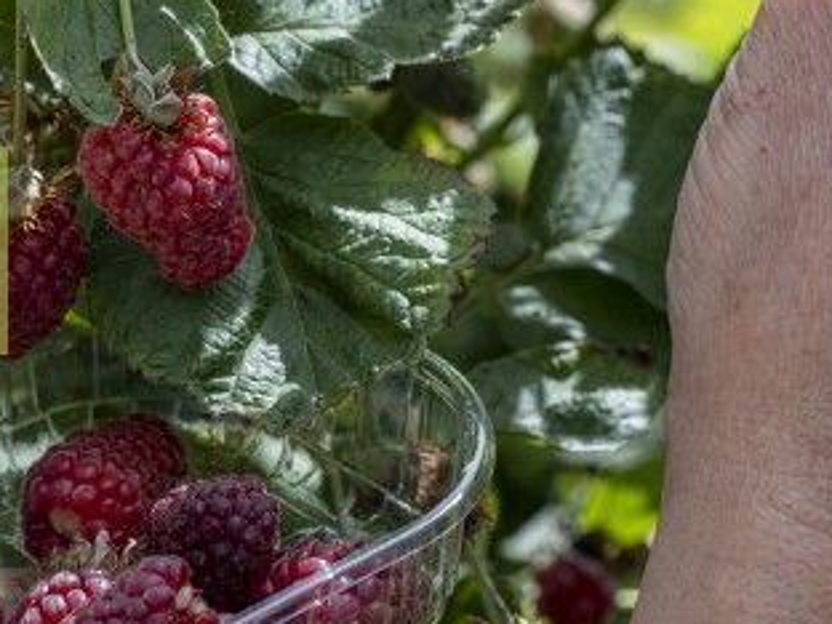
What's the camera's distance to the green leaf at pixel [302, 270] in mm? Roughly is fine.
Approx. 738 millimetres.

